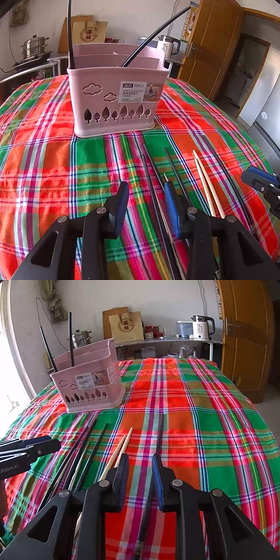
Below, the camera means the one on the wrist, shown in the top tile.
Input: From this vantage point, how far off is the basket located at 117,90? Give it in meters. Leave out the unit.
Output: 0.172
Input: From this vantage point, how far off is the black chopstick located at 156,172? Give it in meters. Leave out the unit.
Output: 0.171
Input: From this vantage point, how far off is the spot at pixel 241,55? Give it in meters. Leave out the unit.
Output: 2.080
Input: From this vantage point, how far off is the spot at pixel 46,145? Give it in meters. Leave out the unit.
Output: 0.168
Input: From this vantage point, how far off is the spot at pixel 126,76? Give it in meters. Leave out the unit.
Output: 0.160
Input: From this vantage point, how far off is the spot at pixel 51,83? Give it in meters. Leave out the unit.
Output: 0.353
